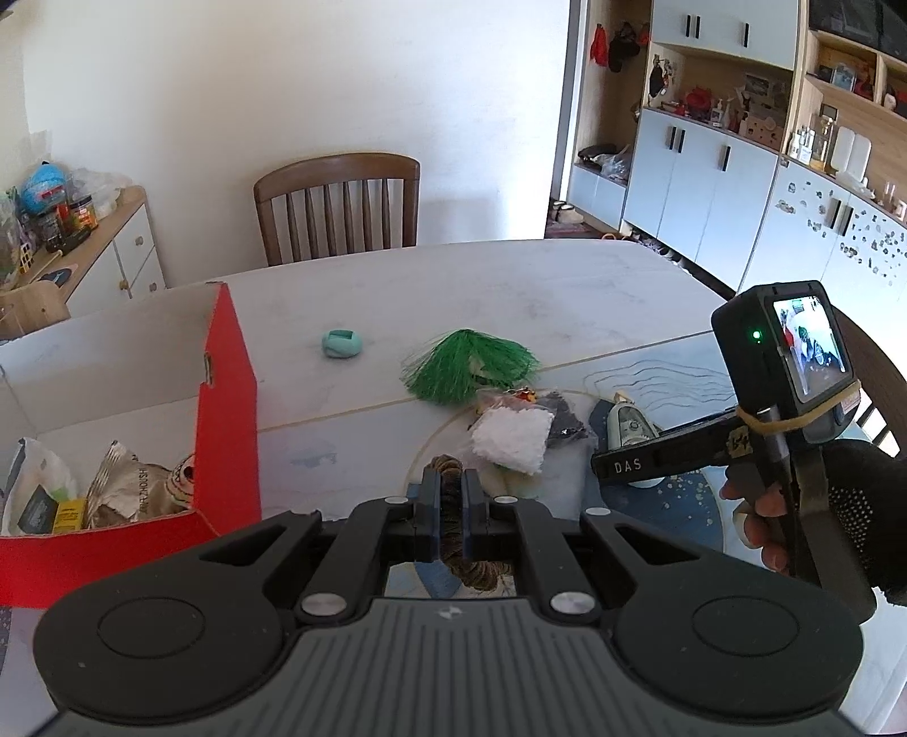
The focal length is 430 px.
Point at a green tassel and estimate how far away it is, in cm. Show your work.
Position in the image: (467, 359)
Endpoints: (405, 383), (525, 347)
Size in the image = sqrt((525 - 405)**2 + (383 - 347)**2) = 125 px
Actual size ~ 11.1 cm
Depth = focal length * actual size / size in the image = 430 * 11.1 / 125 = 38.2 cm
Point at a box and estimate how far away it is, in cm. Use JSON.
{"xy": [156, 375], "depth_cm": 31.9}
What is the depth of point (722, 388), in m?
0.400
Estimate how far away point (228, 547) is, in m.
0.075
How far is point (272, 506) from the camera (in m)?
0.276
